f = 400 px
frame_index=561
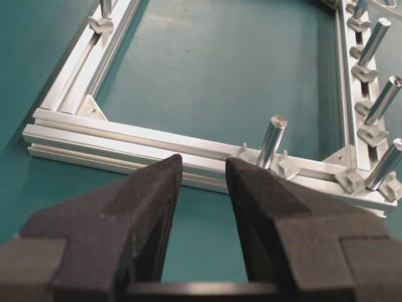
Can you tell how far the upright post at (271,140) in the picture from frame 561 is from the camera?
about 30.1 centimetres

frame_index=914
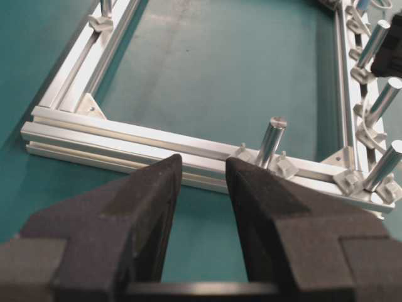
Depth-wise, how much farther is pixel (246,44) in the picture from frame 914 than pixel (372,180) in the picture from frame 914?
about 15.0 centimetres

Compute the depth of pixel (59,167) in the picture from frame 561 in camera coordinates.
about 34.0 centimetres

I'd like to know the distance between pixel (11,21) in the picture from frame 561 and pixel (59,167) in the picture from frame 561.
about 21.6 centimetres

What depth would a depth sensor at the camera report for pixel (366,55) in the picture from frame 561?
about 39.7 centimetres

